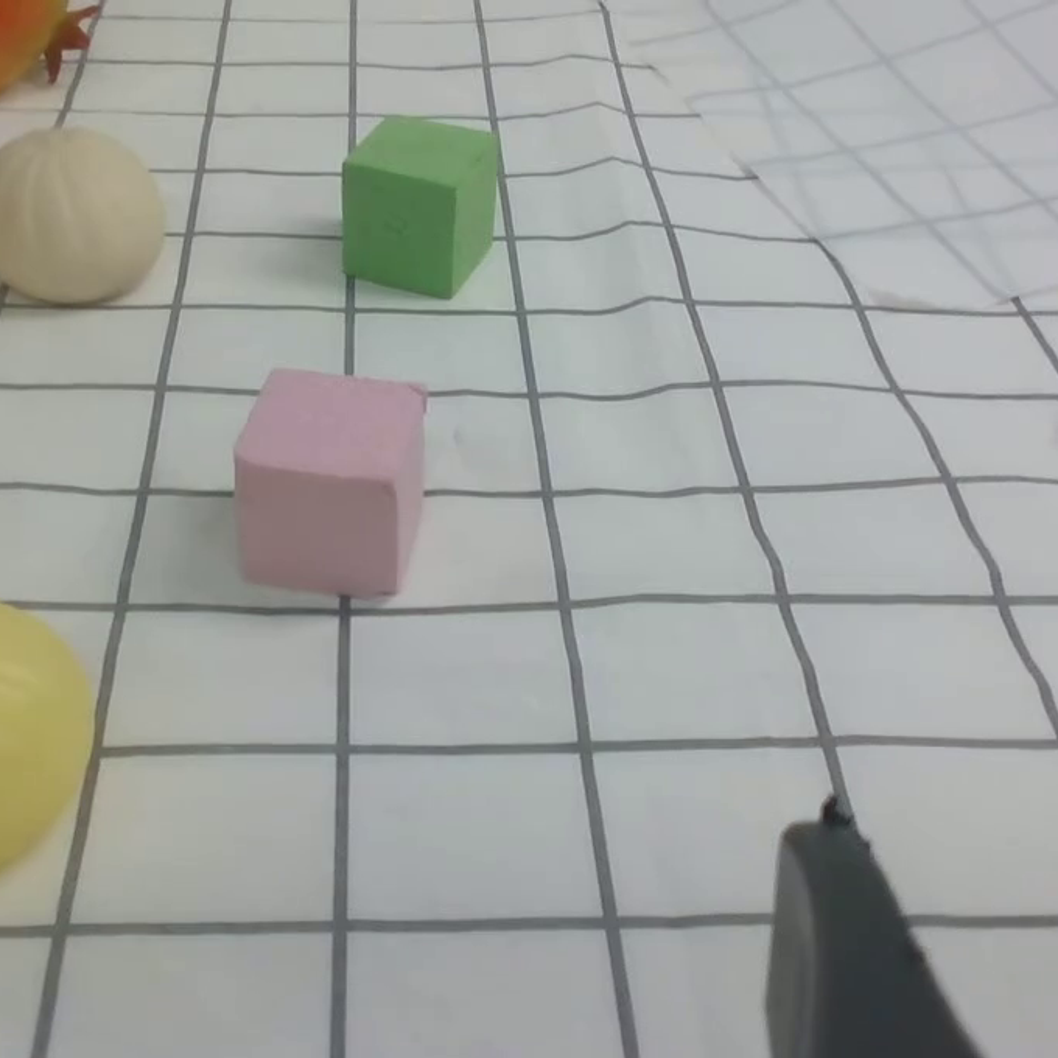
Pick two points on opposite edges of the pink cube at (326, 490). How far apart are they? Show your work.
Physical size ≈ 4.7 cm
Opposite edges: (314, 590), (340, 377)
Apparent size = √((340 - 314)² + (590 - 377)²) = 215 px
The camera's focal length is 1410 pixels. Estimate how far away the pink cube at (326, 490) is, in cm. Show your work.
Distance = focal length × physical size / apparent size = 1410 × 4.7 / 215 = 30.8 cm
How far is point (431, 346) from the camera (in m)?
0.383
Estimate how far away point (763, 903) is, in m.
0.253
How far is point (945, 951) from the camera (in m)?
0.247
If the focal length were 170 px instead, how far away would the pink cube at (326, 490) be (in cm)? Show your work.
Distance = focal length × physical size / apparent size = 170 × 4.7 / 215 = 3.7 cm
